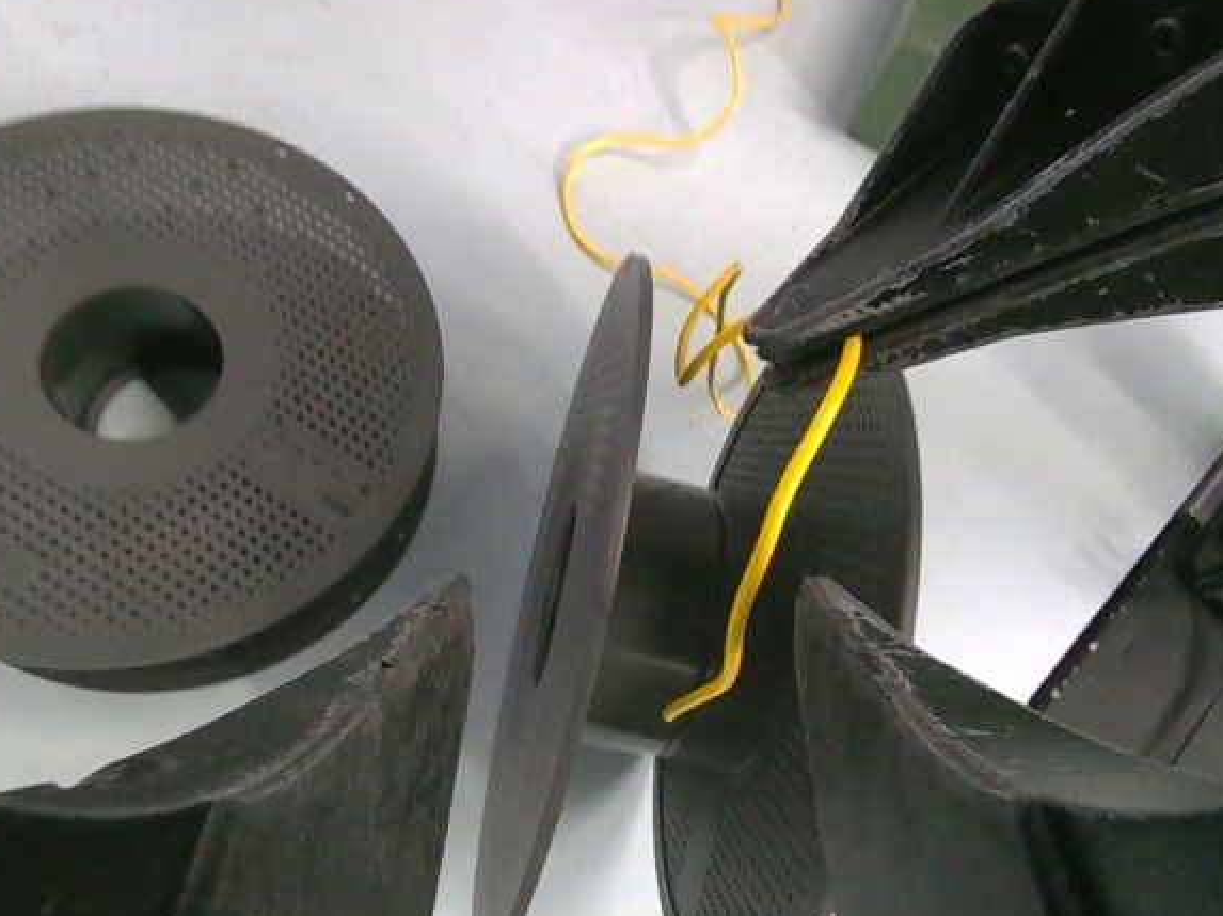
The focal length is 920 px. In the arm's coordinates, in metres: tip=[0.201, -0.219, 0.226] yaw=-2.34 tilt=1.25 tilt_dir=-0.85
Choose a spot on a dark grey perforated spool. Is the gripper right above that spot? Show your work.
Dark grey perforated spool: at (120, 562)
Spot straight below the gripper: (607, 631)
Offset right in the picture ≈ -0.123 m
Offset up in the picture ≈ 0.041 m
Picture right, in the arm's axes = (cos(yaw), sin(yaw)) = (cos(-2.34), sin(-2.34)) = (-0.696, -0.718)
Picture up, in the arm's axes = (-sin(yaw), cos(yaw)) = (0.718, -0.696)
Move = offset right · picture right + offset up · picture up = -0.123 · (-0.696, -0.718) + 0.041 · (0.718, -0.696) = (0.115, 0.060) m
Goal = tip + move = (0.201, -0.219) + (0.115, 0.060) = (0.316, -0.159) m
Length of the move = √(0.115² + 0.060²) = 0.130 m
Lined up (within 0.02 m)? 0.130 ≥ 0.02, so no
